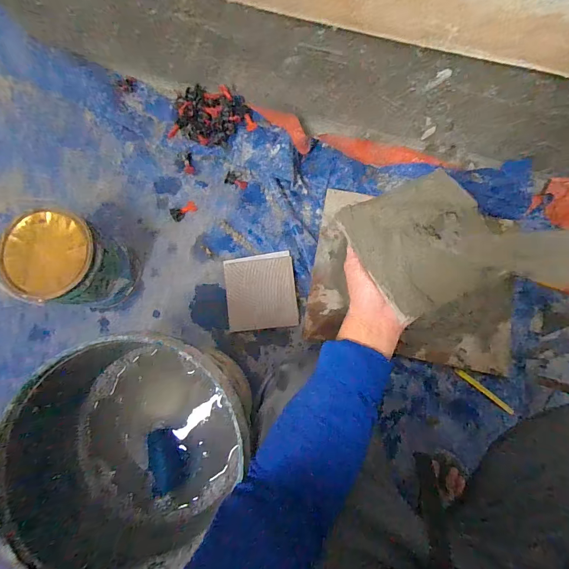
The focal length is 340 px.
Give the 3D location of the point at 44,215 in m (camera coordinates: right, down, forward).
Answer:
(-0.415, -0.120, 0.590)

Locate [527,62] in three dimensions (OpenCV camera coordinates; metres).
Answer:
(0.358, -0.327, 0.503)

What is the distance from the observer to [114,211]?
773 millimetres

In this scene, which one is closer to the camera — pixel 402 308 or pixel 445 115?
pixel 402 308

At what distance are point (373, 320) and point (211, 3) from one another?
0.590 meters

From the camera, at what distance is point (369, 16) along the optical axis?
1.673ft

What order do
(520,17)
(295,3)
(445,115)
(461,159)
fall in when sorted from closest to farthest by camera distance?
(520,17)
(295,3)
(445,115)
(461,159)

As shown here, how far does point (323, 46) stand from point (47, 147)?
0.672 meters

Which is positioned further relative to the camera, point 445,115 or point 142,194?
point 142,194

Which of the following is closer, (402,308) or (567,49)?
(402,308)

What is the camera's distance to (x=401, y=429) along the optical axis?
0.693 meters

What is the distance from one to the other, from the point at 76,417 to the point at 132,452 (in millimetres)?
128

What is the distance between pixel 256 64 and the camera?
0.681 m

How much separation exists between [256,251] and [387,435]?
0.473 meters

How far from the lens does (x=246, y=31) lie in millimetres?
608

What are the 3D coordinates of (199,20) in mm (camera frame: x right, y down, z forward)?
(-155, -479, 619)

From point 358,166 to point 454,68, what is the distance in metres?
0.257

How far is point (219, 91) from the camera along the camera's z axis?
0.775 meters

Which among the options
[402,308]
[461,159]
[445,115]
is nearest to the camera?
[402,308]

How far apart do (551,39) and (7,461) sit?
35.47 inches

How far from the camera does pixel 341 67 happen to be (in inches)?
24.82

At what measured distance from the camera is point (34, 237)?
0.580 meters

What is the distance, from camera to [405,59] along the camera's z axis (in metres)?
0.574
